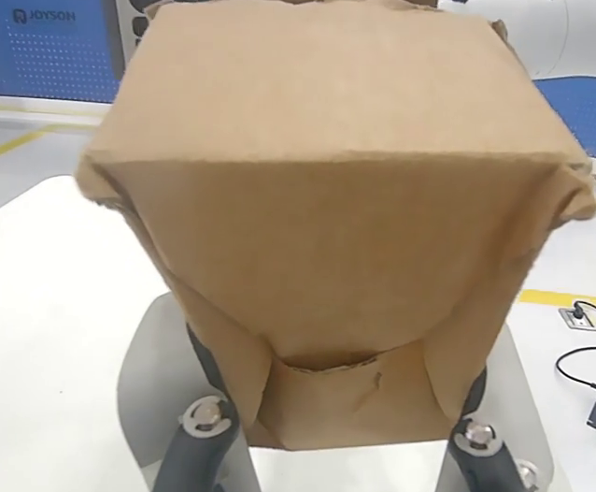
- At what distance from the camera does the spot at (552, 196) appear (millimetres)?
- Estimated at 60 millimetres.
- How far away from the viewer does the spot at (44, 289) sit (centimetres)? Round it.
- I'd estimate 45 centimetres.
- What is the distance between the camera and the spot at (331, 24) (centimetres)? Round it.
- I'd estimate 9 centimetres.
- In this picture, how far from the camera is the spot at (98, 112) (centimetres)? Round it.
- Maybe 325 centimetres.
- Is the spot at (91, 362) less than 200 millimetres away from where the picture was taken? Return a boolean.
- false
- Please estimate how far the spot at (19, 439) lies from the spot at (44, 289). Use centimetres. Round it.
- 19 centimetres or so.
